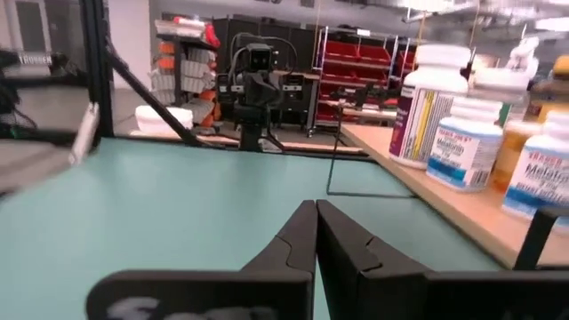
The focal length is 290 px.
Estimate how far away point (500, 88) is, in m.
0.304
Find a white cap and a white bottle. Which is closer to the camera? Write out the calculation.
White cap: pixel (441, 54), depth ~ 28.9 cm
White bottle: pixel (467, 143), depth ~ 25.2 cm
Compare the depths: 25.2 < 28.9
Closer: white bottle
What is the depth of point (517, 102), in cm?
30.1
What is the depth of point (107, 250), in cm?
35.3
